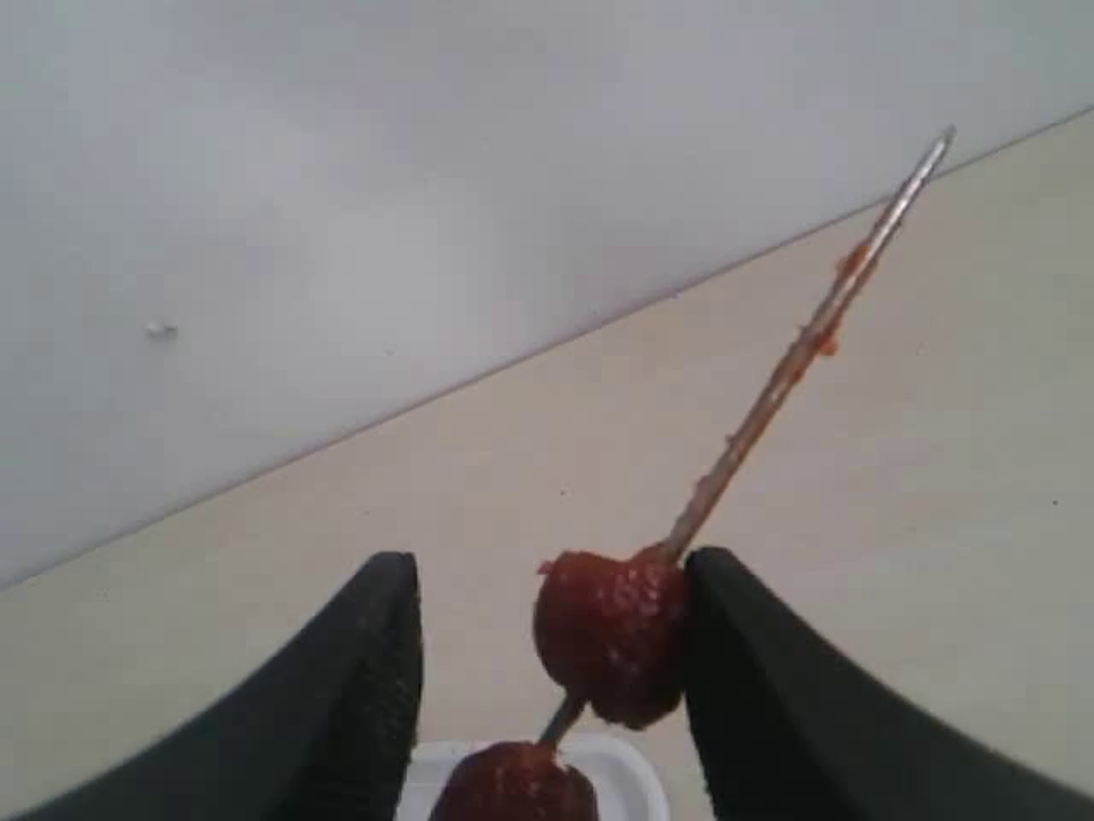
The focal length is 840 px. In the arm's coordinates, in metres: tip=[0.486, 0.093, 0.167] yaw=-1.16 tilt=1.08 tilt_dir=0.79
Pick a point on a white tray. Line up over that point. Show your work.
White tray: at (624, 779)
Where the gripper would land: (555, 613)
Error right in the picture ≈ -0.094 m (as if seen from straight overhead; perspective puts the point's pixel right of the landing spot)
Error up in the picture ≈ 0.015 m (as if seen from straight overhead; perspective puts the point's pixel below the landing spot)
Picture right, in the arm's axes = (cos(yaw), sin(yaw)) = (cos(-1.16), sin(-1.16)) = (0.399, -0.917)
Picture up, in the arm's axes = (-sin(yaw), cos(yaw)) = (0.917, 0.399)
Move = error right × picture right + error up × picture up = -0.094 × (0.399, -0.917) + 0.015 × (0.917, 0.399) = (-0.024, 0.092) m
Target = tip + move = (0.486, 0.093) + (-0.024, 0.092) = (0.462, 0.185) m
Distance to move = √((-0.024)² + 0.092²) = 0.095 m
Lined up before moving (within 0.02 m)? 0.095 ≥ 0.02, so no
